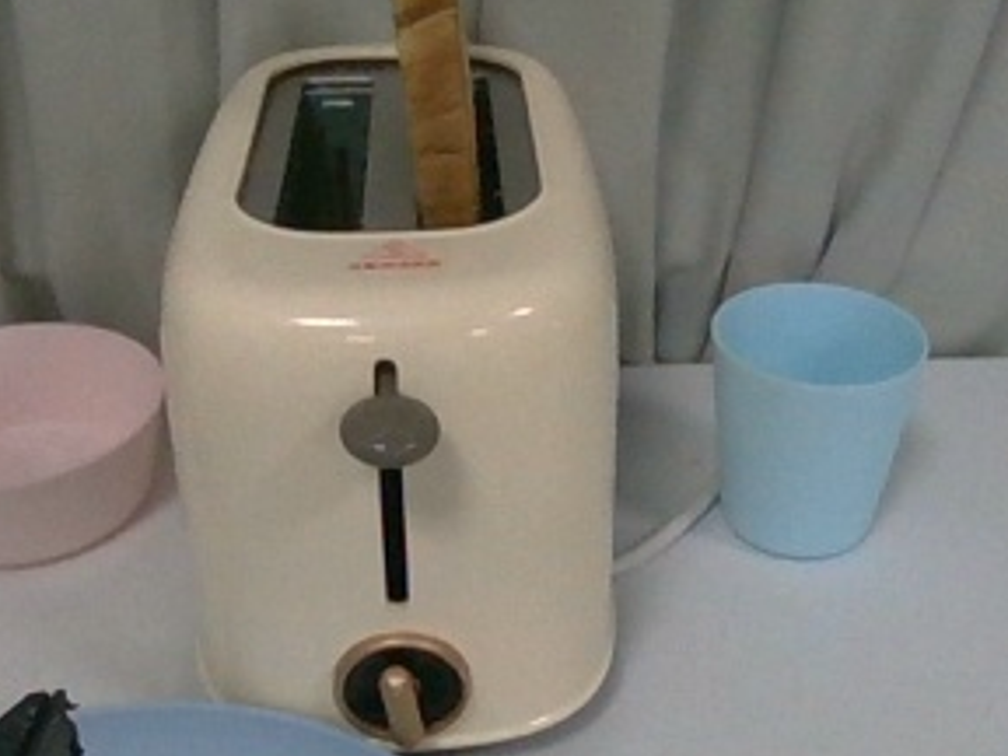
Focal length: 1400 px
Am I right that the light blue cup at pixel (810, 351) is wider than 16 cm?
no
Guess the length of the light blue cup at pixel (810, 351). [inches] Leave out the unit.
4
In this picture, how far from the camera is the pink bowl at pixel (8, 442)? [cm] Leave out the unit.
58
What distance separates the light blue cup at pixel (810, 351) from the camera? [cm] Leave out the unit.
54
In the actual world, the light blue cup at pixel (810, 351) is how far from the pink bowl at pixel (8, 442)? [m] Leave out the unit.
0.33
